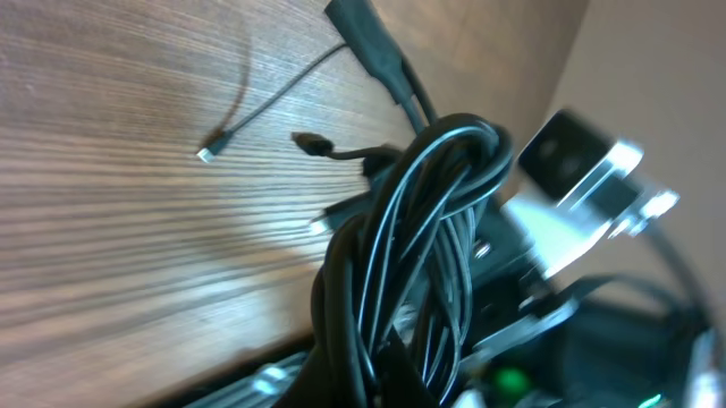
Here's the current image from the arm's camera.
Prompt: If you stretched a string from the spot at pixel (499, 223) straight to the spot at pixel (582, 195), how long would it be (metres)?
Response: 0.055 m

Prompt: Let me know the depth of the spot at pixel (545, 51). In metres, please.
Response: 0.670 m

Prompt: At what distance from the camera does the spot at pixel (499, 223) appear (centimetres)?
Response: 16.6 cm

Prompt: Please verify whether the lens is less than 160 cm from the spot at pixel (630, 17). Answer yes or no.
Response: yes

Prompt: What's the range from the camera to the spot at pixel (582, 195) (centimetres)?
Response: 18.6 cm

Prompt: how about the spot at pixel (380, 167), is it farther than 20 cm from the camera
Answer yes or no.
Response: no

